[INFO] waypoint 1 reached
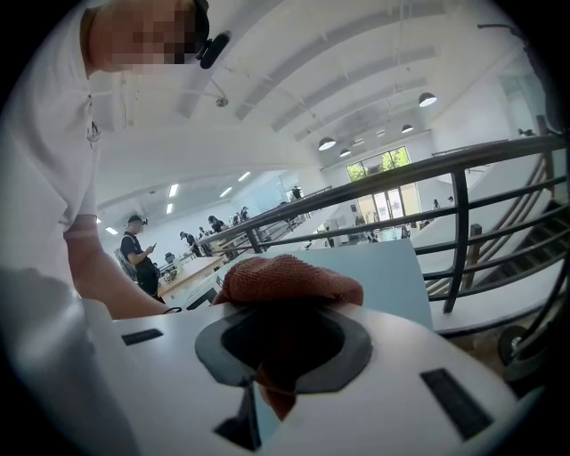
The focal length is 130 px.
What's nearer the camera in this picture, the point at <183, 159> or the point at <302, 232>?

The point at <183, 159>

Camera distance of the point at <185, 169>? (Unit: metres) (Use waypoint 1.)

2.09 meters

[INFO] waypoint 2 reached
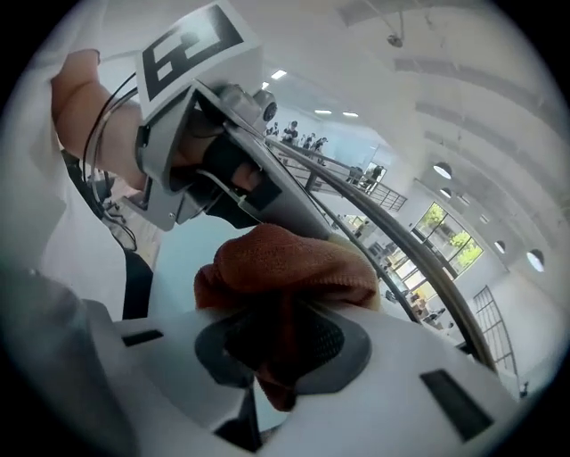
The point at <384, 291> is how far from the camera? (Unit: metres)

4.68 meters

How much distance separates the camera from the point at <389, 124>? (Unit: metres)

2.44 meters

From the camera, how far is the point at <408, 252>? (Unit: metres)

0.47 meters

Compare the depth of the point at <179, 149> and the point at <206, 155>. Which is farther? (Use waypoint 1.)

The point at <206, 155>

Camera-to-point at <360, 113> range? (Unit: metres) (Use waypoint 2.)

2.18 meters

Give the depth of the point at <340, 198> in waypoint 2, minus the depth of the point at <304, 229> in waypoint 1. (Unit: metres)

-0.77 meters

